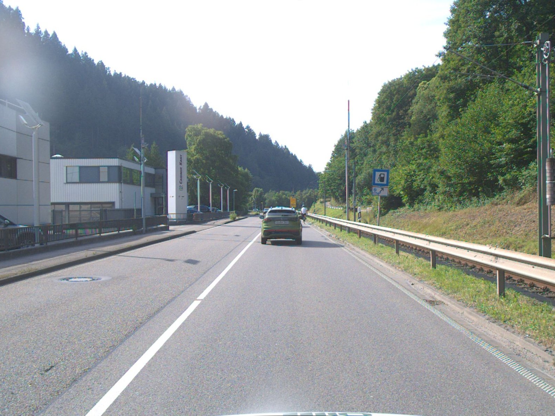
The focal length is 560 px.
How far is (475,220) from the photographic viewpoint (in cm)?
3587

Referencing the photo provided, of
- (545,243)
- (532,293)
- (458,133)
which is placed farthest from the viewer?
(458,133)

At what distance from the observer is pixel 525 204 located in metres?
31.5

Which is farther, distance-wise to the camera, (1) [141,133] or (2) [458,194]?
(2) [458,194]

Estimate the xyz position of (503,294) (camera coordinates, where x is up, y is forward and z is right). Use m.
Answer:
(-1.26, 8.52, 3.49)

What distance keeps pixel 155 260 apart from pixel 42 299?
675 cm

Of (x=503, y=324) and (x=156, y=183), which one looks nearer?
(x=503, y=324)

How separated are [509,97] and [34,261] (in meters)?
35.1

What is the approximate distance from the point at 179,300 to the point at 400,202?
62.0 meters

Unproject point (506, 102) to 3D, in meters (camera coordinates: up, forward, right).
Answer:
(6.71, 36.86, 15.27)

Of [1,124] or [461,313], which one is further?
[1,124]

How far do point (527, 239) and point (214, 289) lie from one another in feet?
60.6

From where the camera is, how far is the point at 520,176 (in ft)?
111

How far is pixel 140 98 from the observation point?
29.2 m

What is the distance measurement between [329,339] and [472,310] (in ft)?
9.38

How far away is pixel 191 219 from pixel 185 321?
42.1 meters

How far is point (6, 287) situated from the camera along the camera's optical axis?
35.0ft

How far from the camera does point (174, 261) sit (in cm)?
1581

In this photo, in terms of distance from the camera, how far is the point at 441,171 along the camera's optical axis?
44816mm

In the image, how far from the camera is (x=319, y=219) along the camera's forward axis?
172 feet

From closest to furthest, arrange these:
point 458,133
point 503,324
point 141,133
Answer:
point 503,324
point 141,133
point 458,133

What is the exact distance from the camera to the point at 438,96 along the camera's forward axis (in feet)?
183

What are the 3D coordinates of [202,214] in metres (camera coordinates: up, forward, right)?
(-0.59, 51.93, -6.90)
